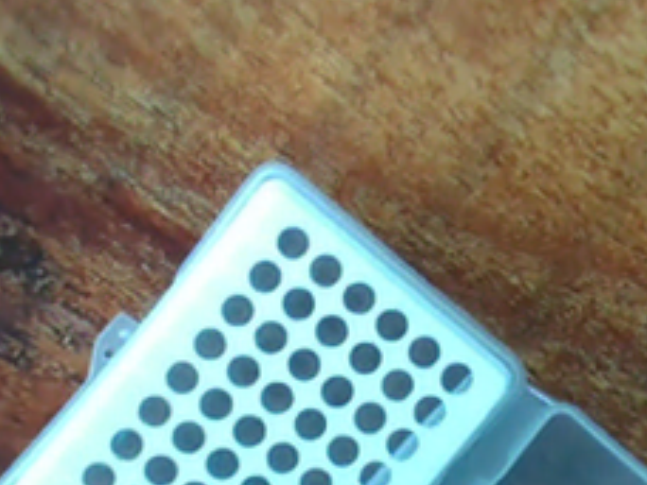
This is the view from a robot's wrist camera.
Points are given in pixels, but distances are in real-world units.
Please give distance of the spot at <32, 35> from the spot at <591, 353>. It comes to 182 millimeters.
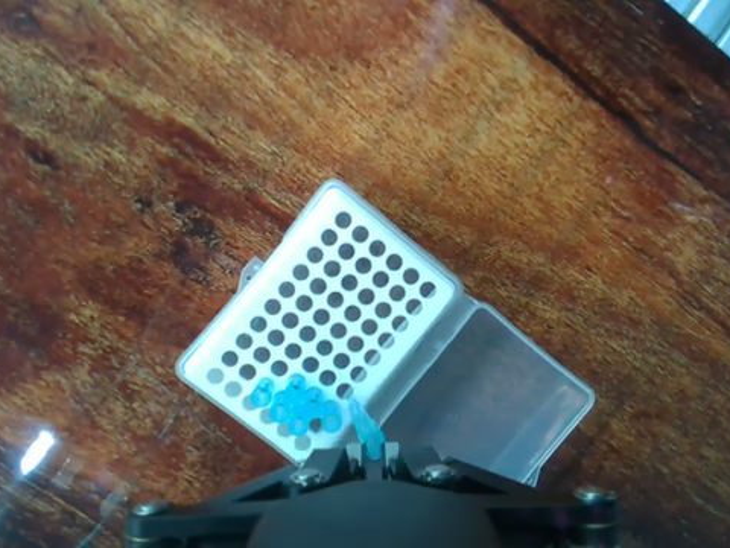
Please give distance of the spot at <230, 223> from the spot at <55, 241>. It comes to 91 millimeters.
